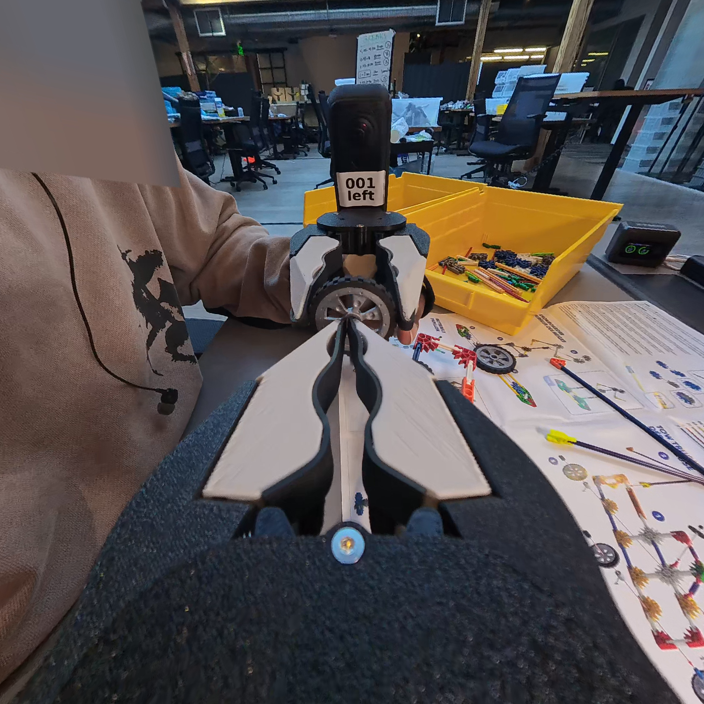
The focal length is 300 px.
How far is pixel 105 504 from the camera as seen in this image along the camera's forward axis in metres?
0.196

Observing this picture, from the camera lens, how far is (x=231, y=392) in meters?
0.308

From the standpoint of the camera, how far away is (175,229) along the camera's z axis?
0.344 meters

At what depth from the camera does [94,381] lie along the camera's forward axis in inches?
8.04

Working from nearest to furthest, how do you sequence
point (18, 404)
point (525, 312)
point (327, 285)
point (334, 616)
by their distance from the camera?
point (334, 616)
point (327, 285)
point (18, 404)
point (525, 312)

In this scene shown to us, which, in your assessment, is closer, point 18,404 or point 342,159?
point 18,404

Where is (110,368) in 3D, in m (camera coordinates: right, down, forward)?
(-0.174, 0.012, 0.215)

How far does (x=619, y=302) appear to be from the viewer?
16.39 inches

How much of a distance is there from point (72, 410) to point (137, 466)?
5.8 centimetres

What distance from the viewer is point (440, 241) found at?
507 millimetres

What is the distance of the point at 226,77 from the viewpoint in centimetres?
452.0

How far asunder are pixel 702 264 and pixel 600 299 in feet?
0.609

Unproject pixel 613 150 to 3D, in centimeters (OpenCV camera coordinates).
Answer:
(220.6, -170.1, 253.0)

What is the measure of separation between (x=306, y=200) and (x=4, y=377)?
20.39 inches

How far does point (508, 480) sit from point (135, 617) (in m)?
0.071

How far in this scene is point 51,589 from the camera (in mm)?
167

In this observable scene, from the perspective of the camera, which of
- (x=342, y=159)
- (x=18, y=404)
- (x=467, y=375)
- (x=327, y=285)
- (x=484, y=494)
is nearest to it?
(x=484, y=494)

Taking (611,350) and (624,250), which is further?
(624,250)

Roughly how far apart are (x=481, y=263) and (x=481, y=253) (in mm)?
49

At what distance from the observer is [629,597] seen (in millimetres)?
173

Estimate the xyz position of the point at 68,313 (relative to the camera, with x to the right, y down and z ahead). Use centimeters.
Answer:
(-18.7, -2.5, 19.7)

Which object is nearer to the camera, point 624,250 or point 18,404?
point 18,404

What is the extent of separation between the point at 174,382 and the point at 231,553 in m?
0.262
